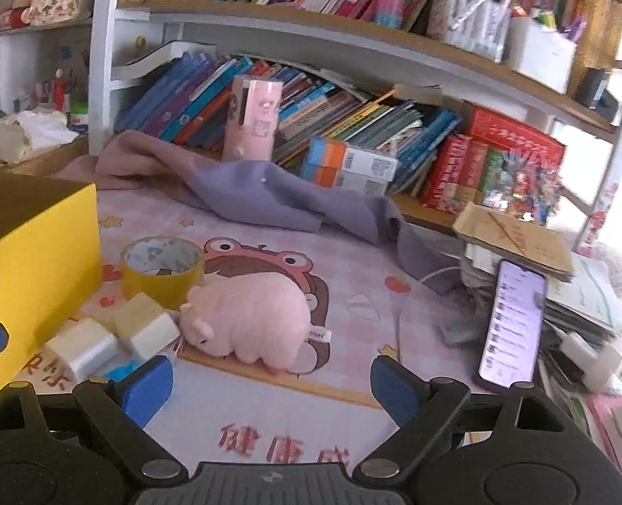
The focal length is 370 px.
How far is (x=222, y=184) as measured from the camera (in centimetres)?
50.9

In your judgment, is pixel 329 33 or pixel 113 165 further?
pixel 329 33

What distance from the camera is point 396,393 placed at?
10.6 cm

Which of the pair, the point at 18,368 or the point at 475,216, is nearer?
the point at 18,368

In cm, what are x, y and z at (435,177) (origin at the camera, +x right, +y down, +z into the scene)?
(22.7, -13.6, 64.0)

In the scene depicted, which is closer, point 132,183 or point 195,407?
point 195,407

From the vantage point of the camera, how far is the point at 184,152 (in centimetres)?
53.8

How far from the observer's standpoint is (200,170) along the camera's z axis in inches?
20.06

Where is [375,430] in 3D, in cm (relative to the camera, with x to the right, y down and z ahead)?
(5.7, 14.6, 28.0)

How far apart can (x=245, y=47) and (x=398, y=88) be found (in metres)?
0.347

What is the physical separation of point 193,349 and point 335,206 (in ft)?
1.023

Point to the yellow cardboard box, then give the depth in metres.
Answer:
[34,259], 0.235 metres

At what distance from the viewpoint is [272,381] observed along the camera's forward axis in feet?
0.993

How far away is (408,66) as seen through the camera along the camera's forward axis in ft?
2.214

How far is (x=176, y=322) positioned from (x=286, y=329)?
9.9 cm

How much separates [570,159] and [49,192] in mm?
854

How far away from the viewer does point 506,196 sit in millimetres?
565

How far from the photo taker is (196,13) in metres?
0.566

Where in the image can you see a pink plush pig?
[253,322]
